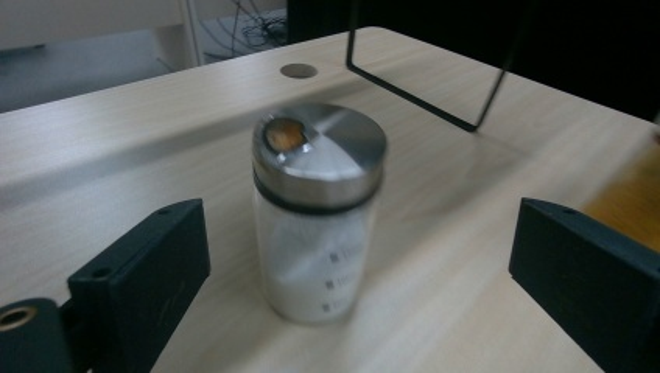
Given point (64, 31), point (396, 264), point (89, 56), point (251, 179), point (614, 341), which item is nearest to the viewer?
point (614, 341)

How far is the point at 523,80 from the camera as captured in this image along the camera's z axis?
499 mm

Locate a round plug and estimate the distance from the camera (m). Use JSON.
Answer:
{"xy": [298, 70], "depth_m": 0.467}

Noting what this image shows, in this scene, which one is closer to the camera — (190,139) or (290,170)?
(290,170)

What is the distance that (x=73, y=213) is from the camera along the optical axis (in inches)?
9.87

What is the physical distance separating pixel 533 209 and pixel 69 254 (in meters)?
0.27

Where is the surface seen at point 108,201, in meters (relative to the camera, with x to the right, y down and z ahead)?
(-0.173, 0.011, 0.262)

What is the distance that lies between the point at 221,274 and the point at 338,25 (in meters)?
1.06

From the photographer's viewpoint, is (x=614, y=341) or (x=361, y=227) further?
(x=361, y=227)

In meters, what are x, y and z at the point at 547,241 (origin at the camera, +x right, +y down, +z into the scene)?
(0.052, 0.013, 0.080)

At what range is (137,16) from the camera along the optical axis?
123.2cm

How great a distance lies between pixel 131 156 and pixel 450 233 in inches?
11.21

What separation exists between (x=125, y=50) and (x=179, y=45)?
56.4cm

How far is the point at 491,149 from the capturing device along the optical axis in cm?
35.2

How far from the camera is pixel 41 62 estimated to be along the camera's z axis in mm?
1671

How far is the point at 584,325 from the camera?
0.07 m

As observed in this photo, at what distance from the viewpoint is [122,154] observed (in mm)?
306

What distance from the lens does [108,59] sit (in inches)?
68.86
